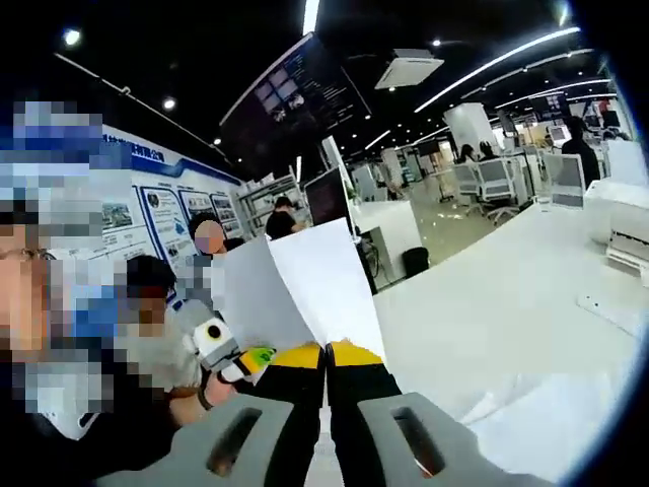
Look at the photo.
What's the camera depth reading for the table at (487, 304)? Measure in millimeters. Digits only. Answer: 347
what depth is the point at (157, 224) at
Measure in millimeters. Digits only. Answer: 1557
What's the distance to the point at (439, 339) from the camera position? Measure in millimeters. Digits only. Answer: 338
